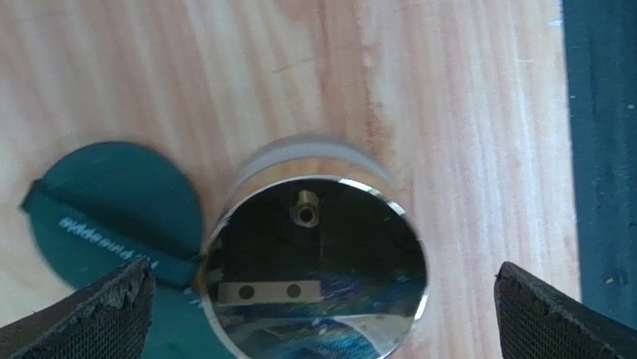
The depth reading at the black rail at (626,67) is 20 centimeters.
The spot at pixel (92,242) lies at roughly 19 centimeters from the camera.
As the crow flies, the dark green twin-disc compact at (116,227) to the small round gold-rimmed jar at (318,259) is 7 centimeters.
